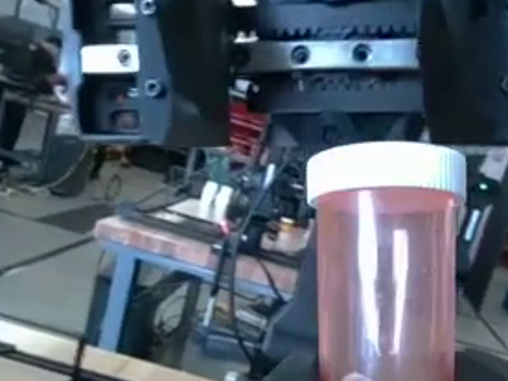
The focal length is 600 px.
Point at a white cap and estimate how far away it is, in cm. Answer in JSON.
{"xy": [372, 164], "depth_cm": 9.1}
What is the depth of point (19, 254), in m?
3.595
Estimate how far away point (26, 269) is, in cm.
341.0
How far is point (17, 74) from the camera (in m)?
5.174
